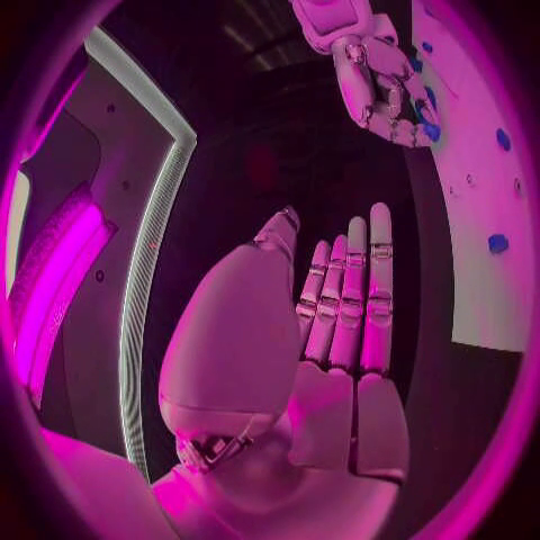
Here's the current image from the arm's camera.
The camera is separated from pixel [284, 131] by 92 centimetres.
